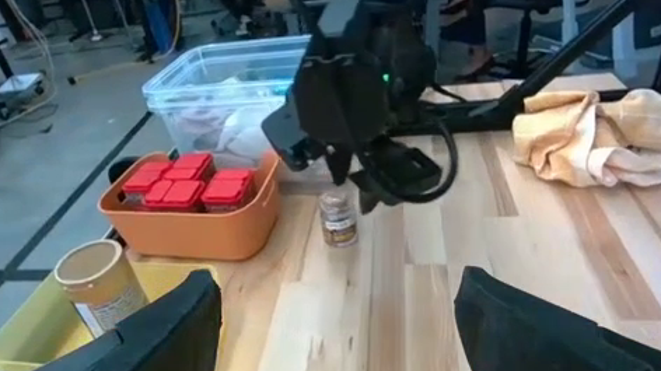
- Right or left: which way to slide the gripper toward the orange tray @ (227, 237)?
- left
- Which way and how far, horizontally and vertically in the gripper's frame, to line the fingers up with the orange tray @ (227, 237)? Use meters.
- left: 0.088 m and down: 0.142 m
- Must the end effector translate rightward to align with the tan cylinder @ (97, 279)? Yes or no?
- no
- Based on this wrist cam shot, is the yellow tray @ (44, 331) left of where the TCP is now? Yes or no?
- yes
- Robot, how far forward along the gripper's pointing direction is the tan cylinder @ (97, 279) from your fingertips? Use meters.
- about 0.245 m
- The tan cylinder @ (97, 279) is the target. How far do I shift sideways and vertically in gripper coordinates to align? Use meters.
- left: 0.179 m and down: 0.127 m
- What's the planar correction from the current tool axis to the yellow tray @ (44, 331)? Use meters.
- left: 0.267 m and down: 0.212 m
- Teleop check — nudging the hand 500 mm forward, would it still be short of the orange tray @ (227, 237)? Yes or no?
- no
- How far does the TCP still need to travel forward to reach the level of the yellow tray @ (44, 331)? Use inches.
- about 11.5 in
